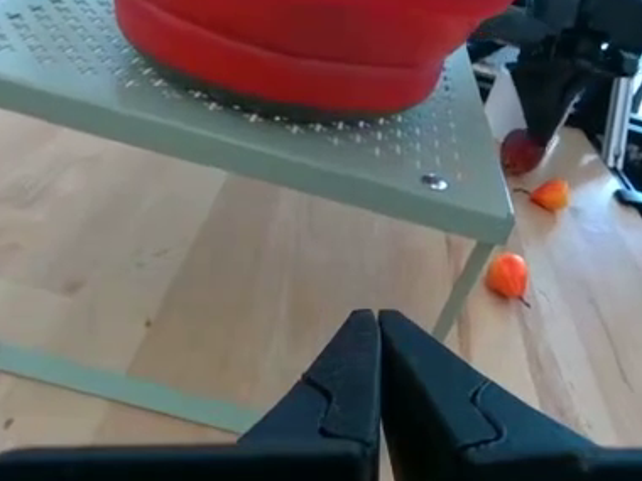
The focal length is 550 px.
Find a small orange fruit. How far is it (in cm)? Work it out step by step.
Location: (507, 272)
Opposite edges: (505, 295), (520, 257)
Apparent size = √((520 - 505)² + (295 - 257)²) = 41 px
Actual size ≈ 3.1 cm
Depth = focal length × actual size / apparent size = 550 × 3.1 / 41 = 41.6 cm
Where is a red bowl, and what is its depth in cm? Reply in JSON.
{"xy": [311, 26], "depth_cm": 16.7}
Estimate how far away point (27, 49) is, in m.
0.202
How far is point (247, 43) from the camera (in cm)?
17.7
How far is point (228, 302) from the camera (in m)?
0.339
